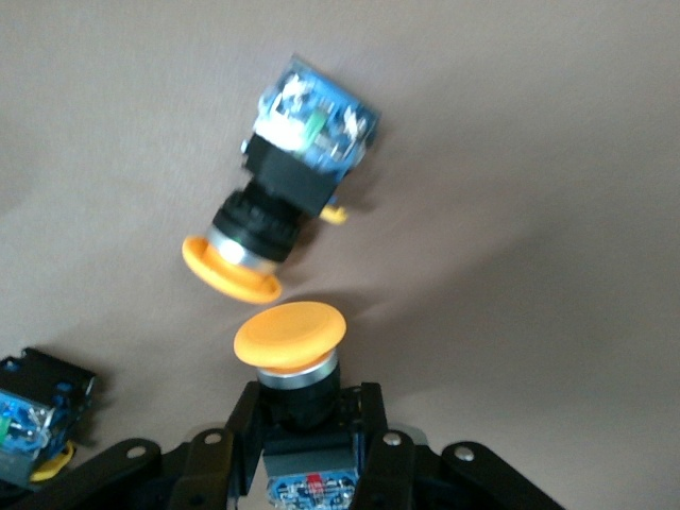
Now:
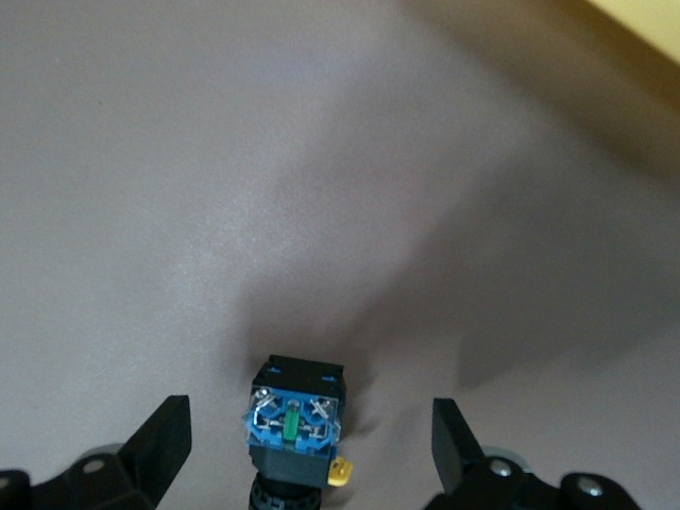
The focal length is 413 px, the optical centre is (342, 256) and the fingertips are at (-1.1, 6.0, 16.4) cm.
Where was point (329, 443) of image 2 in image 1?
[344, 169]
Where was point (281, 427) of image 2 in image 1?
[300, 126]
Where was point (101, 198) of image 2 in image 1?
out of view
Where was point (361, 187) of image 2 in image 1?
out of view
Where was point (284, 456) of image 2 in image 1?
[287, 162]
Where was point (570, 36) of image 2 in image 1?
out of view
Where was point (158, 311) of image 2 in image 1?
out of view
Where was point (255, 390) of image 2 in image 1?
[290, 73]
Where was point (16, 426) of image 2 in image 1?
out of view
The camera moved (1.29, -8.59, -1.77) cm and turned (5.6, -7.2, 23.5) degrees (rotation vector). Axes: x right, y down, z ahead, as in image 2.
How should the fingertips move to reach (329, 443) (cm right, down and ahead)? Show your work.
Same point in image 1: (344, 169)
Lens distortion: small
Without the rotation = (344, 169) rotated by (-5.6, 7.2, -23.5) degrees = (368, 205)
Disparity in y = 205 - 443 = -238 px
Pixels from centre = 205 - 256 = -51 px
Depth = (focal length · move down - pixels from centre · move ahead) / disparity = (413 · (-8.59) - (-51) · (-1.77)) / (-238) = (-3547.67 - 90.27) / (-238) = -3637.94 / (-238) = 15.3 cm
Right of the camera = (x - centre x) · depth / focal length = (329 - 342) · 15.3 / 413 = -0.5 cm
Down from the camera = (y - centre y) · depth / focal length = (443 - 256) · 15.3 / 413 = 6.9 cm
Offset = (right, down, depth) - fingertips = (-0.5, 6.9, 15.3) - (-1.1, 6.0, 16.4) = (0.6, 0.9, -1.1) cm
Between the fingers? yes
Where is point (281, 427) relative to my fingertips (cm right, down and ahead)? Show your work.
Same point in image 1: (300, 126)
Lens distortion: small
Without the rotation = (300, 126) rotated by (-5.6, 7.2, -23.5) degrees = (312, 185)
Disparity in y = 185 - 427 = -242 px
Pixels from centre = 185 - 256 = -71 px
Depth = (focal length · move down - pixels from centre · move ahead) / disparity = (413 · (-8.59) - (-71) · (-1.77)) / (-242) = (-3547.67 - 125.67) / (-242) = -3673.34 / (-242) = 15.2 cm
Right of the camera = (x - centre x) · depth / focal length = (281 - 342) · 15.2 / 413 = -2.2 cm
Down from the camera = (y - centre y) · depth / focal length = (427 - 256) · 15.2 / 413 = 6.3 cm
Offset = (right, down, depth) - fingertips = (-2.2, 6.3, 15.2) - (-1.1, 6.0, 16.4) = (-1.1, 0.3, -1.2) cm
Between the fingers? yes
